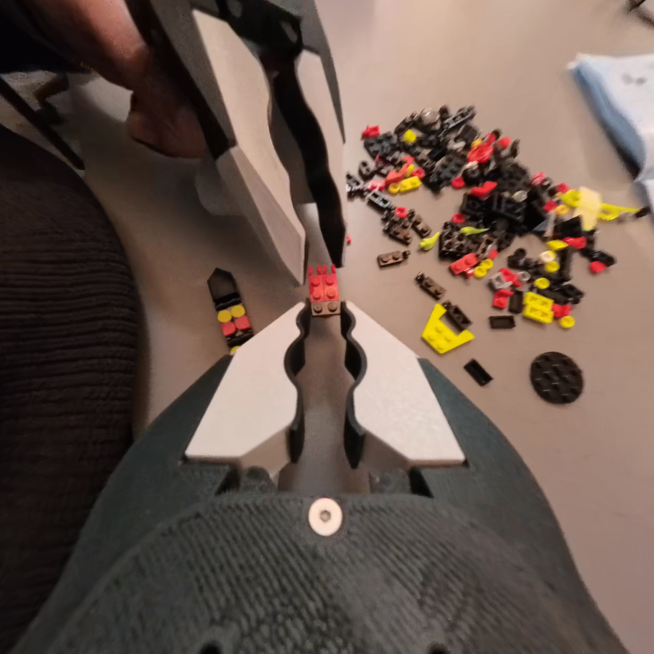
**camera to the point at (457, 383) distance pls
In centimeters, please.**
17.1 cm

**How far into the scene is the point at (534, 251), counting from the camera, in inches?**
7.8 in

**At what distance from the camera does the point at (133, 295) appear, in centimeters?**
15.6 cm

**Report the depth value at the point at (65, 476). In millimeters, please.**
122 mm

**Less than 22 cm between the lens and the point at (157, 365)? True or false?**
True

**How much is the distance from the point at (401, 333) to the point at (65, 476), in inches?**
7.3 in

